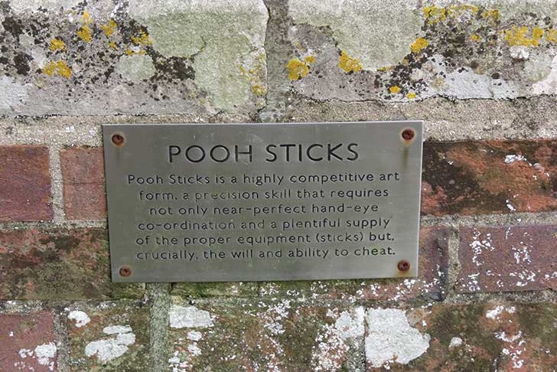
- How far is the weathered brick at 382,287 from where the picture was taken?
Options: 116.4 cm | 227.9 cm | 30.4 cm | 59.5 cm
- 59.5 cm
- Based on this photo, what's the distance between the brass plaque at 262,200 and point 510,122?
Options: 74.8 cm | 22.4 cm | 12.3 cm | 40.9 cm
- 22.4 cm
- For this image, determine the depth of the brass plaque at 262,200.
Options: 252.8 cm | 57.1 cm | 532.1 cm | 120.1 cm
- 57.1 cm
- what is distance of the red brick at 83,183 to the camera
Options: 32.8 cm | 100.1 cm | 57.3 cm
- 57.3 cm
- How far from the weathered brick at 382,287 is the red brick at 83,183?
Options: 3.9 cm | 14.5 cm | 7.5 cm | 27.8 cm
- 27.8 cm
